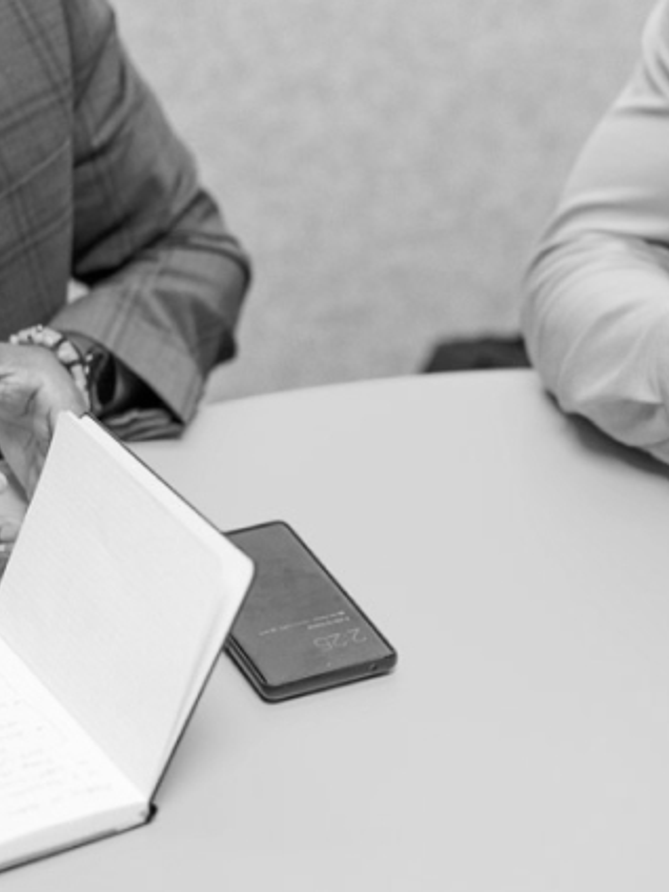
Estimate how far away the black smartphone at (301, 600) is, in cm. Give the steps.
Edge pixels: (228, 532), (355, 683)
Physical size across the view ≈ 11.7 cm
Size in the image = sqrt((355 - 228)^2 + (683 - 532)^2) = 197 px
Focal length ≈ 1790 px
Depth = focal length * physical size / size in the image = 1790 * 11.7 / 197 = 106.3 cm
